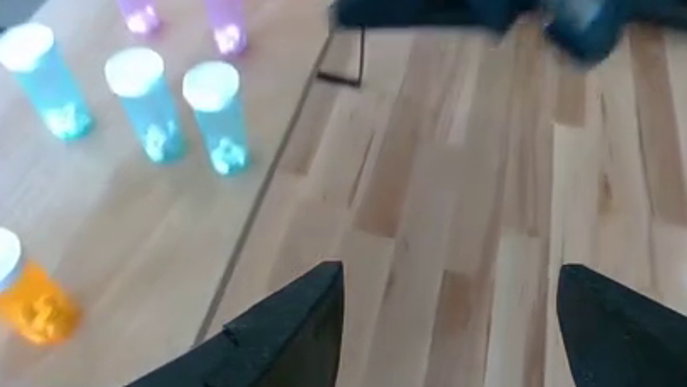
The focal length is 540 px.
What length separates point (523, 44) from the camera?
2.010 feet

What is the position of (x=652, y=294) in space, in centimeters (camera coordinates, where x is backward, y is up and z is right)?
(-43.0, -8.6, 26.2)

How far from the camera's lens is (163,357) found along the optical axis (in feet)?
0.85

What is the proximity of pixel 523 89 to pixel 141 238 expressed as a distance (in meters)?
0.43

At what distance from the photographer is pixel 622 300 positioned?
0.266 ft

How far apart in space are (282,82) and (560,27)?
18.7cm

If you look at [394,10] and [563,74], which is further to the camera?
[563,74]

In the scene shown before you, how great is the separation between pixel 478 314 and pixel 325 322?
1.186 ft

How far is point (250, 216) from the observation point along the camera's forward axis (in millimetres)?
304

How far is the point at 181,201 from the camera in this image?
308mm

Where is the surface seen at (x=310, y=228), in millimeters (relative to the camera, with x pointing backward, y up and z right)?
(-472, -30, -26)

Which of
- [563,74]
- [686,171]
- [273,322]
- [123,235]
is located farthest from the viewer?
[563,74]

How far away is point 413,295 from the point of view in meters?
0.43

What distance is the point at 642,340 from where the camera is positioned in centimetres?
7.1

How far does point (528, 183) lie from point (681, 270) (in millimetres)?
154

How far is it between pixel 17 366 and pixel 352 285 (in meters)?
0.24

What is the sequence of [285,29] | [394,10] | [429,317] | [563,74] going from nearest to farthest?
[394,10] → [285,29] → [429,317] → [563,74]

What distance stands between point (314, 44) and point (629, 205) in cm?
32.6

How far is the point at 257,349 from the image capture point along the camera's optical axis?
70 mm

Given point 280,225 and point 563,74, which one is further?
point 563,74

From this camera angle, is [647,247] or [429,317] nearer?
[429,317]

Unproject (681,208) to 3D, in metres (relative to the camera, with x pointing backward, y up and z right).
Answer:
(-0.479, -0.014, 0.321)

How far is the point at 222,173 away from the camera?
319 millimetres
